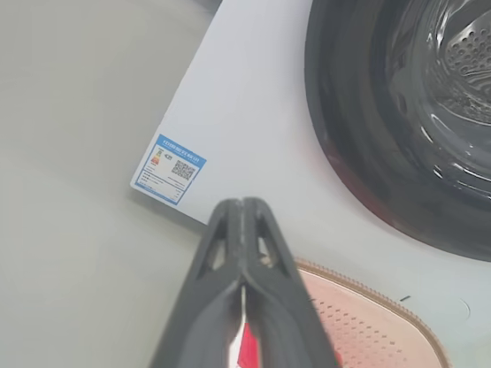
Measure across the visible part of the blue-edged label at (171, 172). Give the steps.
True span ≈ 6.9 cm
Endpoints: (146, 159), (190, 183)
Span in the image = √((190 - 146)² + (183 - 159)²) = 50 px
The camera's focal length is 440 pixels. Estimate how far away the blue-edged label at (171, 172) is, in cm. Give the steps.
Distance from the camera = focal length × true span / span in the image = 440 × 6.9 / 50 = 60.7 cm
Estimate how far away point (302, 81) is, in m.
0.460
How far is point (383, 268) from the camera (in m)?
0.642
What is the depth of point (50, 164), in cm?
63.2
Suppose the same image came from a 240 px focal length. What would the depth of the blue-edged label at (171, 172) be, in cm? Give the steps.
Distance from the camera = focal length × true span / span in the image = 240 × 6.9 / 50 = 33.1 cm
